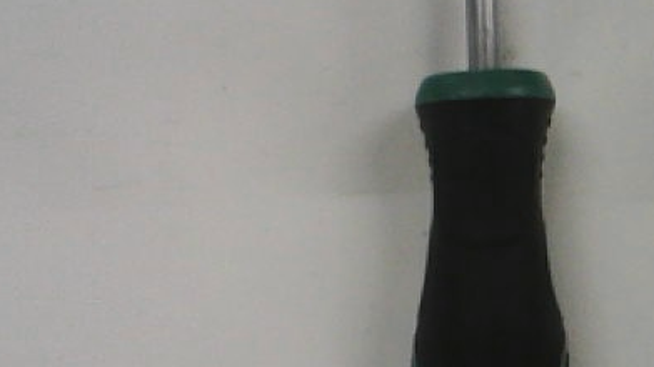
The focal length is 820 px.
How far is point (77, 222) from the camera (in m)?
0.183
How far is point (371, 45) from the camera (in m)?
0.180
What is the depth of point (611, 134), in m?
0.177
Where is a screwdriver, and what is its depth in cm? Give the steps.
Position in the image: (489, 344)
Edges: (426, 273), (549, 272)
Apparent span = sqrt((549 - 426)^2 + (273 - 272)^2) = 123 px
Actual span ≈ 2.4 cm
Depth = focal length * actual span / apparent span = 820 * 2.4 / 123 = 16.0 cm
